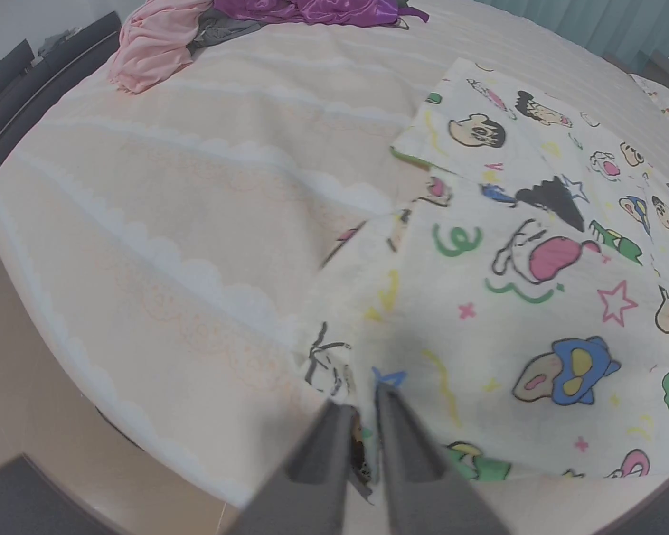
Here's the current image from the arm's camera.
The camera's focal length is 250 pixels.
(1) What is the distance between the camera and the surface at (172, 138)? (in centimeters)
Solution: 16.0
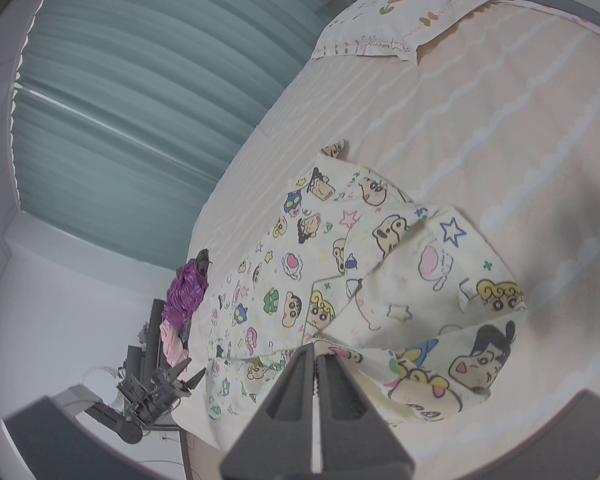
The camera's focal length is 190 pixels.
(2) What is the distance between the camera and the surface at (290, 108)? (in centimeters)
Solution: 68.4
